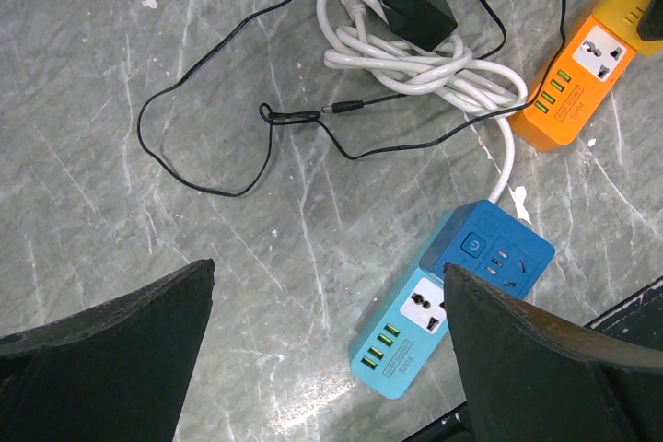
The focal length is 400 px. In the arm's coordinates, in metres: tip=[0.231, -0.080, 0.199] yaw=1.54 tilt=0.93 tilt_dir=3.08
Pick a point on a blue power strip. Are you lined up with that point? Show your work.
Blue power strip: pixel (481, 239)
Where the gripper would land if it went straight down: (328, 253)
Gap right in the picture ≈ 0.097 m
Gap up in the picture ≈ 0.013 m
Picture right, in the arm's axes = (cos(yaw), sin(yaw)) = (cos(1.54), sin(1.54)) = (0.031, 1.000)
Picture up, in the arm's axes = (-sin(yaw), cos(yaw)) = (-1.000, 0.031)
Move = gap right · picture right + gap up · picture up = 0.097 · (0.031, 1.000) + 0.013 · (-1.000, 0.031) = (-0.010, 0.097) m
Goal = tip + move = (0.231, -0.080) + (-0.010, 0.097) = (0.221, 0.017) m
Length of the move = √((-0.010)² + 0.097²) = 0.098 m
Lined up (within 0.02 m)? 0.098 ≥ 0.02, so no
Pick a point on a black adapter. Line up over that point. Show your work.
Black adapter: pixel (421, 20)
Where the gripper would land if it went straight down: (328, 253)
Gap right in the picture ≈ 0.065 m
Gap up in the picture ≈ 0.170 m
Picture right, in the arm's axes = (cos(yaw), sin(yaw)) = (cos(1.54), sin(1.54)) = (0.031, 1.000)
Picture up, in the arm's axes = (-sin(yaw), cos(yaw)) = (-1.000, 0.031)
Move = gap right · picture right + gap up · picture up = 0.065 · (0.031, 1.000) + 0.170 · (-1.000, 0.031) = (-0.168, 0.070) m
Goal = tip + move = (0.231, -0.080) + (-0.168, 0.070) = (0.063, -0.010) m
Length of the move = √((-0.168)² + 0.070²) = 0.182 m
Lined up already (within 0.02 m)? 0.182 ≥ 0.02, so no
